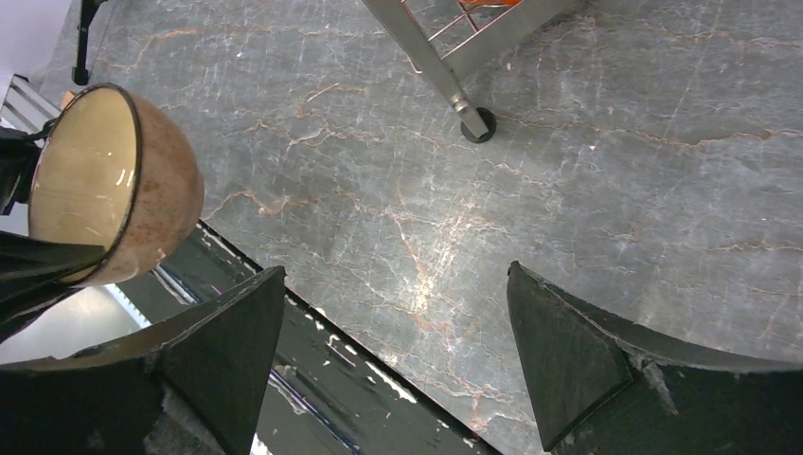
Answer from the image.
For alignment with the dish rack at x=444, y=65, what lateral step should the arm take?
right by 2.2 cm
For alignment with the brown cream-lined ceramic bowl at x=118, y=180, what lateral step should the arm take?
left by 20.3 cm
How far away along the pointing direction is the dish rack from the gripper fingertips?
9.7 cm
